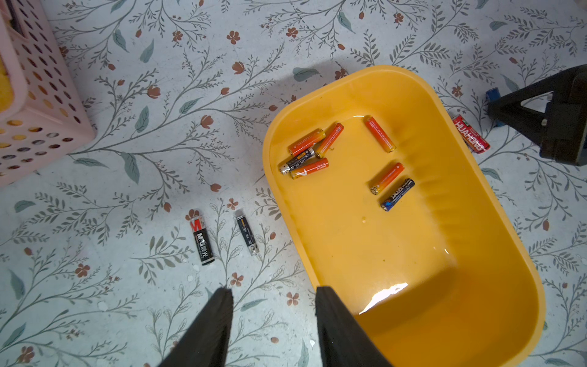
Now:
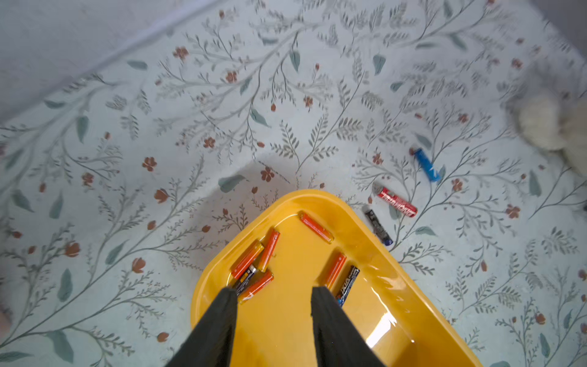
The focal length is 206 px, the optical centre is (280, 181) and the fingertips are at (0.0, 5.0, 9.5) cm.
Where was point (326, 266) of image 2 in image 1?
[381, 172]
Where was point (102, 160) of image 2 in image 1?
[192, 23]
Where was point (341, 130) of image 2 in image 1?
[425, 54]
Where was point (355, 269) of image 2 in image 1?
[410, 181]
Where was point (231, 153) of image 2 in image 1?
[311, 47]
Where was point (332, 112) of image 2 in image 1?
[421, 34]
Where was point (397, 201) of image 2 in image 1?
[471, 131]
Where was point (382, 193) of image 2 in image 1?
[456, 120]
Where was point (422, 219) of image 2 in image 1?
[490, 161]
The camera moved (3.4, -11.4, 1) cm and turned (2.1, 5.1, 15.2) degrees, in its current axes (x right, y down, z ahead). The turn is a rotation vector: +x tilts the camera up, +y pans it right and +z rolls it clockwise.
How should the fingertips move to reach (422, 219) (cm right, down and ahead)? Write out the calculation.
Same point in image 1: (490, 161)
Lens distortion: small
With the camera's turn undone = (490, 161) rotated by (-2.1, -5.1, -15.2) degrees = (444, 122)
Disparity in y = 122 - 219 = -97 px
Pixels from centre = 122 - 181 = -59 px
Depth = (focal length × move down - pixels from centre × move ahead) / disparity = (206 × (-11.4) - (-59) × 1) / (-97) = (-2348.4 - (-59)) / (-97) = -2289.4 / (-97) = 23.6 cm
Right of the camera ≈ 16.4 cm
Down from the camera ≈ 4.1 cm
From the fingertips = (right, down, depth) - fingertips = (16.4, 4.1, 23.6) - (0.0, 5.0, 9.5) = (16.4, -0.9, 14.1) cm
Would closing now pinch that exact spot? no
